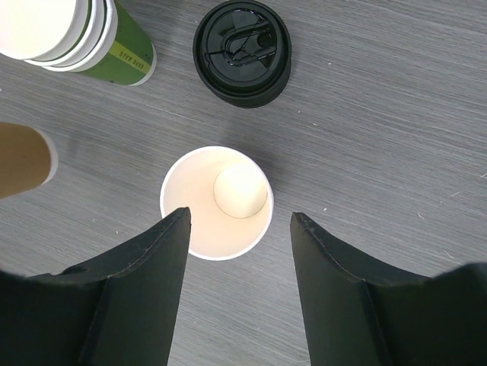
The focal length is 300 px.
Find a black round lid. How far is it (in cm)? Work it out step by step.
Position in the image: (242, 41)
Edge pixels: (193, 54), (291, 54)
Apparent span = 291 - 193 = 98 px
Real span ≈ 8.7 cm
Depth = focal length * real span / apparent span = 300 * 8.7 / 98 = 26.6 cm
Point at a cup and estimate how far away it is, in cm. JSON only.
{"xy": [215, 181], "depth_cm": 33.4}
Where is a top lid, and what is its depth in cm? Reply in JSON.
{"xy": [34, 26], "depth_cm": 20.6}
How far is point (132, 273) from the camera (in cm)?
7.3
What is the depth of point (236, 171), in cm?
33.0
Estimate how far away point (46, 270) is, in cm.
38.6
